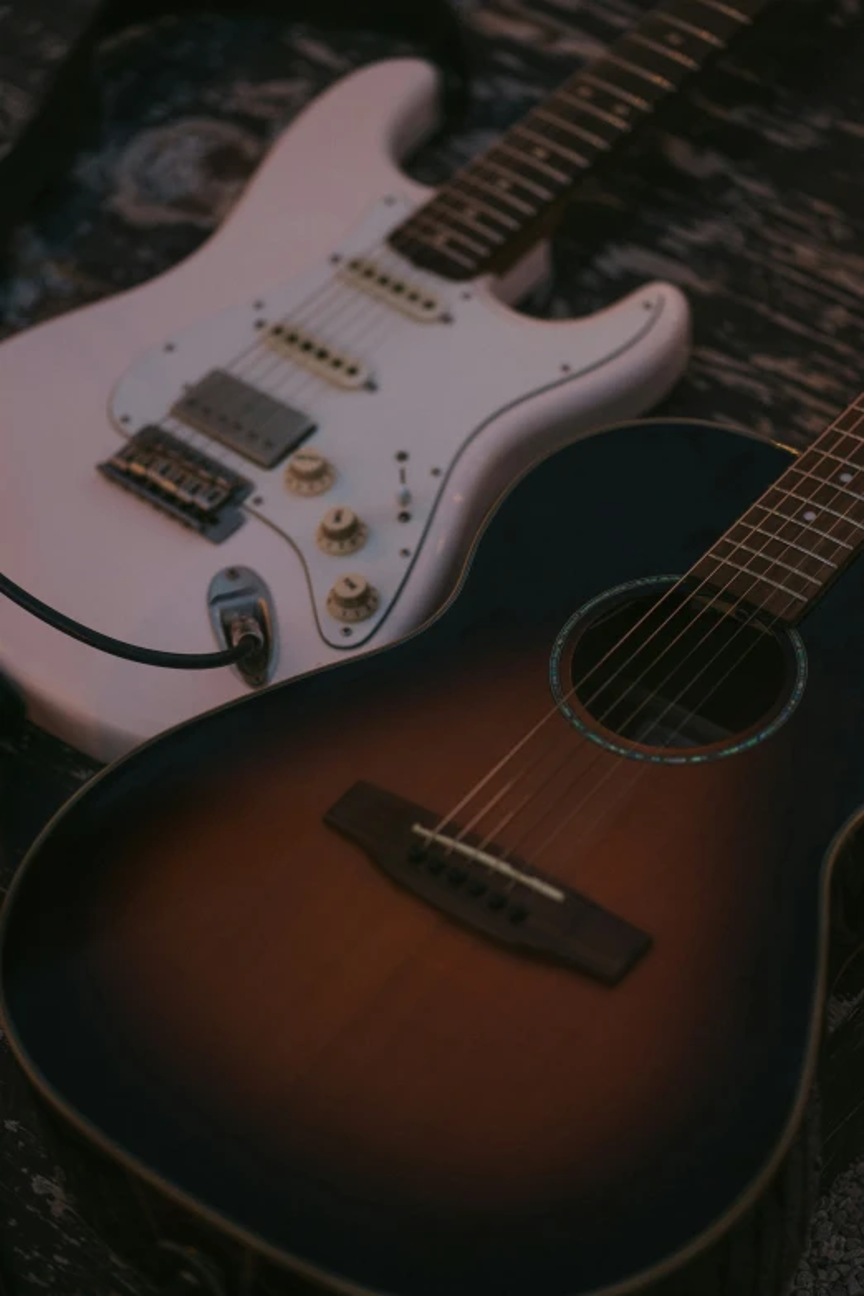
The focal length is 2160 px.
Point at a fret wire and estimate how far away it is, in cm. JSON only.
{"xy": [768, 556], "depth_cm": 108.8}
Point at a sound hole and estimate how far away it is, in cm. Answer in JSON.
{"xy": [676, 676], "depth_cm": 111.0}
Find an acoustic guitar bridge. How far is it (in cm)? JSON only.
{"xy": [487, 886], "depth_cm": 96.6}
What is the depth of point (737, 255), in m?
1.449
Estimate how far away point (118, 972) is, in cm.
95.6
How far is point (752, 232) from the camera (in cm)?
145.8
